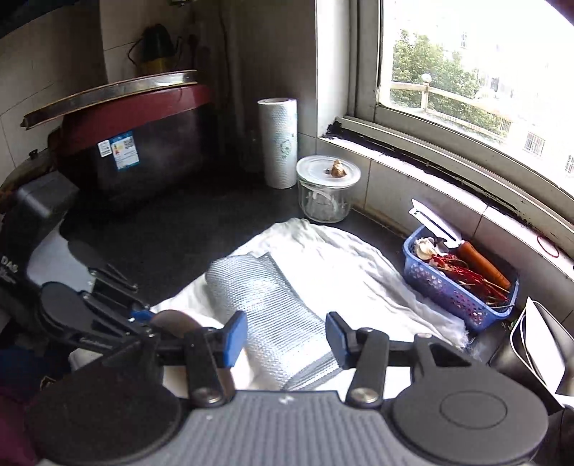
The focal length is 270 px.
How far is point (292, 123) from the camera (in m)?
0.445
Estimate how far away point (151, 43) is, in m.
0.502
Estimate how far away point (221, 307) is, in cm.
31.2
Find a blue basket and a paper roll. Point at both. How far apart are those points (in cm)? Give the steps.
Blue basket: pixel (423, 277), depth: about 29.6 cm
Paper roll: pixel (278, 114), depth: about 42.4 cm
Difference across the image: about 32.7 cm
Depth difference = 42.4 - 29.6 = 12.8 cm
Distance = sqrt(difference across the image^2 + depth difference^2) = sqrt(32.7^2 + 12.8^2) = 35.1 cm
